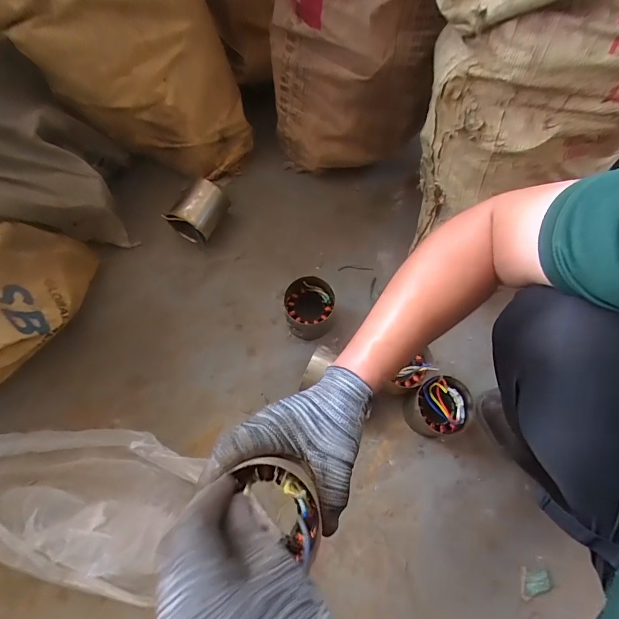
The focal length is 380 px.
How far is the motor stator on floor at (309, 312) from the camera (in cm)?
72.0
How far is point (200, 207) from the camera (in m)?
0.751
